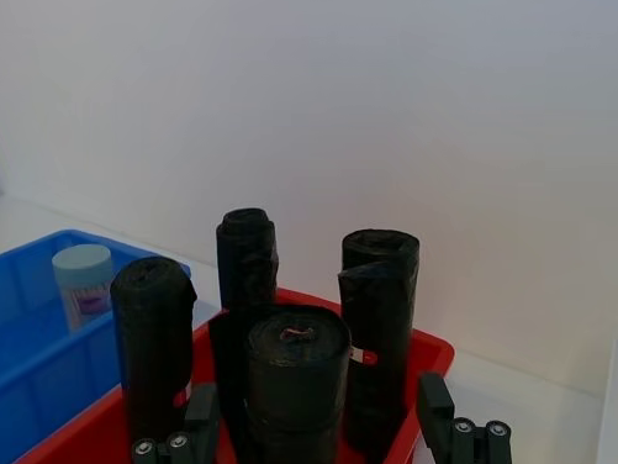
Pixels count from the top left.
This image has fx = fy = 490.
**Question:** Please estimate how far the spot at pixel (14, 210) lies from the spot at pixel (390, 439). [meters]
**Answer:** 0.666

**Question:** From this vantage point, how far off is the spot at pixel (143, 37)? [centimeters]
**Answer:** 52.7

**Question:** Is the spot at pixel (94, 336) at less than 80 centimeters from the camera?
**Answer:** Yes

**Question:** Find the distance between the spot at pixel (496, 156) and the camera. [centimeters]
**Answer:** 38.5

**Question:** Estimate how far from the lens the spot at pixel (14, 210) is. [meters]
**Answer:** 0.728

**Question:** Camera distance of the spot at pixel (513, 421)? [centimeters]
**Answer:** 37.9

